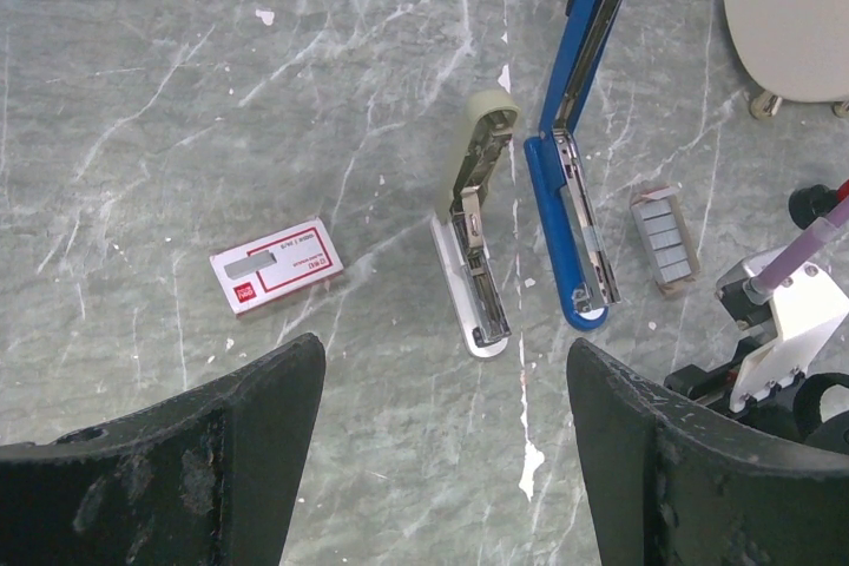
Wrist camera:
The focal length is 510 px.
The straight-line distance between the gripper tips and the small red-and-white box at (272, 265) is nineteen centimetres.
The straight-line distance between the gripper tips and the blue stapler is twenty-five centimetres.
